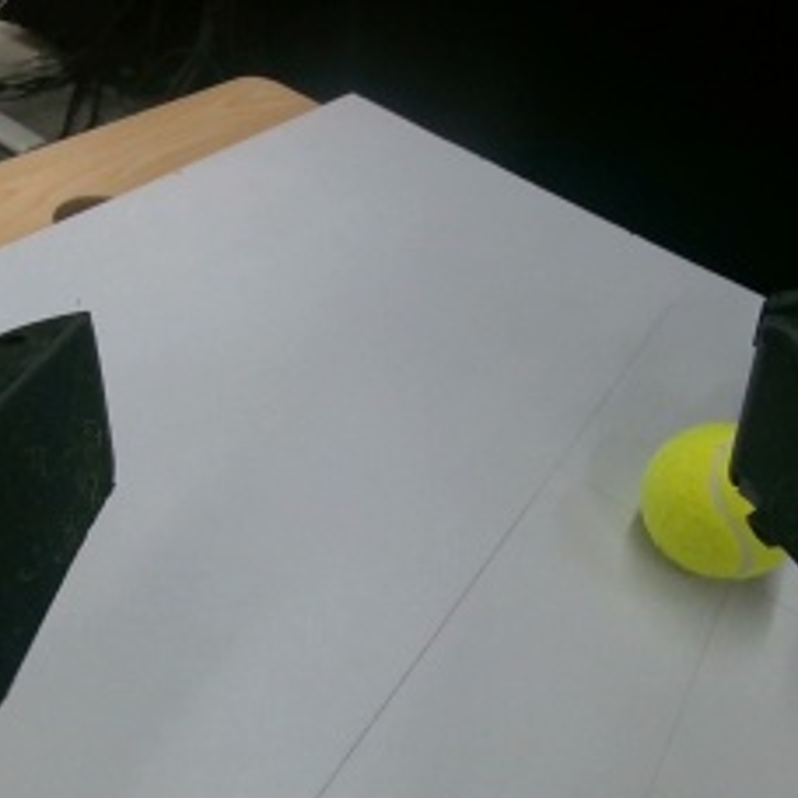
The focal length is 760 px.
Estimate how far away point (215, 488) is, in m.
0.322
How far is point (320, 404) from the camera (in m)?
0.368
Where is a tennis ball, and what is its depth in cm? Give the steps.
Pixel: (698, 509)
Edge pixels: (675, 438), (729, 579)
Span in pixels = √((729 − 675)² + (579 − 438)²) = 151 px
Real span ≈ 6.1 cm
Distance = focal length × real span ÷ span in pixels = 760 × 6.1 ÷ 151 = 30.7 cm
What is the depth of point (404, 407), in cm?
37.8
